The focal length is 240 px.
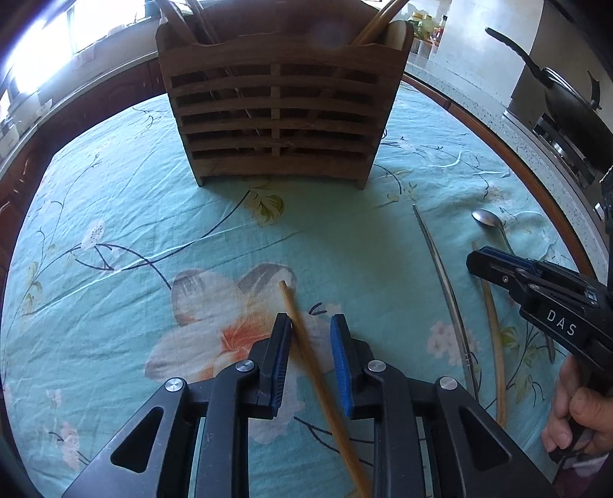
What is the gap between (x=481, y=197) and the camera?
0.21 m

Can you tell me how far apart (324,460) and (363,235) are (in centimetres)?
15.2

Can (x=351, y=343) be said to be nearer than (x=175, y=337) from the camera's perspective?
Yes

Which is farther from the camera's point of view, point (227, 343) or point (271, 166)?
point (271, 166)

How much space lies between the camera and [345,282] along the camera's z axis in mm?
153

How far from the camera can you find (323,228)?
172 millimetres

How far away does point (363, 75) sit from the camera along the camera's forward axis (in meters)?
0.11

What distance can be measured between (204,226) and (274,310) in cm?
8.3

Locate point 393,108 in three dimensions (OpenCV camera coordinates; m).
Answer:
(0.129, -0.233, 0.292)

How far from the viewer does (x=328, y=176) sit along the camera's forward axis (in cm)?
18.9

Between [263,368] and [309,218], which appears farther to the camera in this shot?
[309,218]

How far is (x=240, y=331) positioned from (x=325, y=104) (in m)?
0.15

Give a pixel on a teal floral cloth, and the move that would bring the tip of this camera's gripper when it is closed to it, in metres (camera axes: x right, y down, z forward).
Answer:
[115,229], offset (-0.166, -0.063, 0.025)

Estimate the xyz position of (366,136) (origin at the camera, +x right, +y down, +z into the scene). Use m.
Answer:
(0.042, -0.092, 0.154)

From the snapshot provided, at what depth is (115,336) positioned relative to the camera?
117 millimetres

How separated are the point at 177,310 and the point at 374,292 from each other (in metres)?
0.13

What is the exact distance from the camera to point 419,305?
0.486 feet

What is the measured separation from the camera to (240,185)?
0.19m

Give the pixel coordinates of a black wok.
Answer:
(567,99)

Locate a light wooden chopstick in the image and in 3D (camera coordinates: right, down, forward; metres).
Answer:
(318, 379), at (0.005, 0.065, 0.123)

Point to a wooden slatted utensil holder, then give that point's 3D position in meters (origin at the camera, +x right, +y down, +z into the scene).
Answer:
(279, 111), at (-0.019, -0.100, 0.135)
